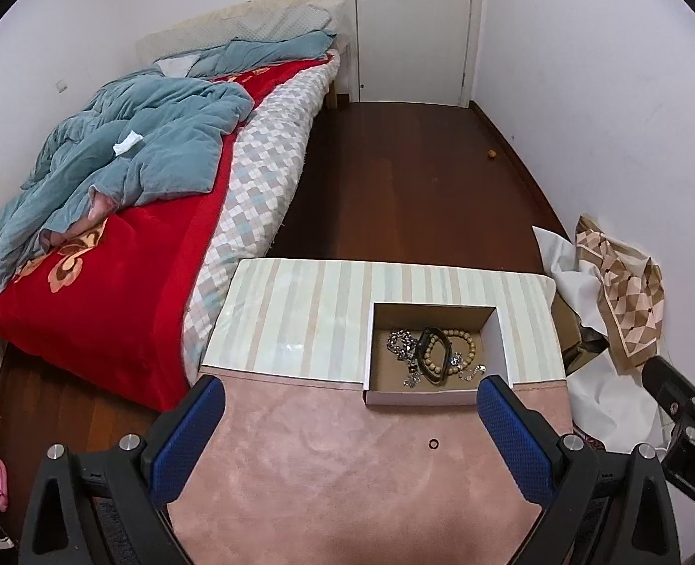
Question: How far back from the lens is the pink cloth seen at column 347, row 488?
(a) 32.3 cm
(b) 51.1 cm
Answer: a

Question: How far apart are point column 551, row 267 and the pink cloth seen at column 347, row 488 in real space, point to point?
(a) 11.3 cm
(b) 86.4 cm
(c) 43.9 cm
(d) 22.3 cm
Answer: b

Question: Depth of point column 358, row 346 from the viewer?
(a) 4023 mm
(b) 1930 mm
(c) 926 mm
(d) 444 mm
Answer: d

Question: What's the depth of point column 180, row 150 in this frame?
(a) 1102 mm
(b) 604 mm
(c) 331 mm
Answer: b

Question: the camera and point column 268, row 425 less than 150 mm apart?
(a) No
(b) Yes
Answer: a

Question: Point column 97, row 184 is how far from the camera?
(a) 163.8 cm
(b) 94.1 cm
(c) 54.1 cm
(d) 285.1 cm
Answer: c

